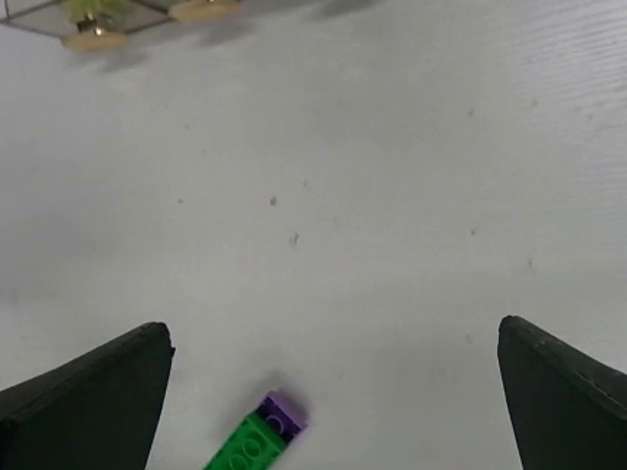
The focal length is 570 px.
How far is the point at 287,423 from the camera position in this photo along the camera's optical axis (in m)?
0.35

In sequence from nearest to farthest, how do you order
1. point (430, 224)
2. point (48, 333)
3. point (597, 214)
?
point (597, 214), point (430, 224), point (48, 333)

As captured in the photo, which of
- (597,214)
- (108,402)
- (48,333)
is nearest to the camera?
(108,402)

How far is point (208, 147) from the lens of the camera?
14.72 inches

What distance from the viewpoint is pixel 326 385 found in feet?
1.17

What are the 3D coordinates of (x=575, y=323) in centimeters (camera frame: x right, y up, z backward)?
(13.8, -4.7, -28.9)

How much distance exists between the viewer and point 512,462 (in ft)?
1.02

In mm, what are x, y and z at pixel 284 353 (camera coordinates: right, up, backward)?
(-18, -77, -366)

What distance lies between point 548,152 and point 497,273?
0.226 ft

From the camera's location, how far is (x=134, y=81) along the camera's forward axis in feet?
1.29

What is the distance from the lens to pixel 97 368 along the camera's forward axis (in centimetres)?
11.1

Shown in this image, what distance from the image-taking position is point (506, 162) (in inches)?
11.64

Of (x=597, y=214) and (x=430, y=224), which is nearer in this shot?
(x=597, y=214)

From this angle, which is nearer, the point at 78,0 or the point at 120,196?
the point at 78,0

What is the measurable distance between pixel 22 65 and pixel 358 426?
353 millimetres

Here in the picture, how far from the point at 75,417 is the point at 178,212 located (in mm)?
296

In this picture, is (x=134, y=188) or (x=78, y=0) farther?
(x=134, y=188)

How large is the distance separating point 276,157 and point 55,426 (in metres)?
0.27

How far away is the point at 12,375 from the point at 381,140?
1.207ft

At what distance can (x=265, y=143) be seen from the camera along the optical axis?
0.35 metres

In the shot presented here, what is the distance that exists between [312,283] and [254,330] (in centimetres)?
5.4

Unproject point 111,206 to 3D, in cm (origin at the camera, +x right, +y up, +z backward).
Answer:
(-14.2, 2.0, -41.4)

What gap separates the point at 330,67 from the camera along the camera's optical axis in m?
0.33
